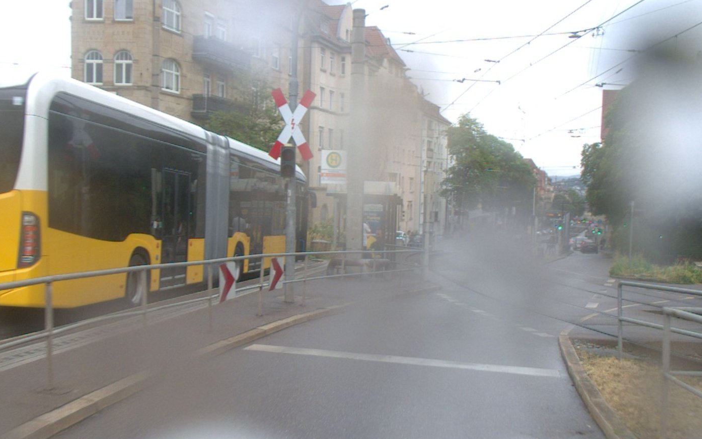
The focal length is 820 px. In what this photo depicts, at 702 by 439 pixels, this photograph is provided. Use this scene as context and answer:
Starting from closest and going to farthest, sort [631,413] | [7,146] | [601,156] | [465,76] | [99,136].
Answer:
[631,413] → [7,146] → [99,136] → [465,76] → [601,156]

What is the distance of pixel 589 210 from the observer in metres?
77.1

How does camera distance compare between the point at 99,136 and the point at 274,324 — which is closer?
the point at 274,324

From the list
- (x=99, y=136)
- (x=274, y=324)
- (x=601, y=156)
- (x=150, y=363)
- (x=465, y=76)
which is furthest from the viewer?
(x=601, y=156)

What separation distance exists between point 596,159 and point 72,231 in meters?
69.8

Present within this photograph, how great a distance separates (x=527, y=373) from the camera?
371 inches

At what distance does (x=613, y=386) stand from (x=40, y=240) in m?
6.87

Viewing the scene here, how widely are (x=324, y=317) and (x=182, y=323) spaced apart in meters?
3.34

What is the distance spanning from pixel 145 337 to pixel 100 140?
22.0 ft

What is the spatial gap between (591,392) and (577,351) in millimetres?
2902

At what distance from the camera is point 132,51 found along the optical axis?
4398 centimetres

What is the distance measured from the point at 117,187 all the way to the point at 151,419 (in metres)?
9.84

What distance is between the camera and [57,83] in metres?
10.5

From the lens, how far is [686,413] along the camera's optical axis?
7.01 m

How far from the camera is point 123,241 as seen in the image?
485 inches

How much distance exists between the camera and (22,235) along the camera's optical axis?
9907 mm

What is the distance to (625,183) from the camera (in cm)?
7013

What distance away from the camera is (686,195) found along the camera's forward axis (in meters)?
48.5

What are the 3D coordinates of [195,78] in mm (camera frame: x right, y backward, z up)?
(-9476, -49499, 8150)

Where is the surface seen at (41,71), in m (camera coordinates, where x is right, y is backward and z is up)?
(-3.95, -10.26, 1.80)

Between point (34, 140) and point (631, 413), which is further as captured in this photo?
point (34, 140)

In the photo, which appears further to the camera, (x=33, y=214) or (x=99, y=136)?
(x=99, y=136)

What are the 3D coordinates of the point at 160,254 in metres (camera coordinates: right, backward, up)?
(-3.30, -14.00, -0.58)
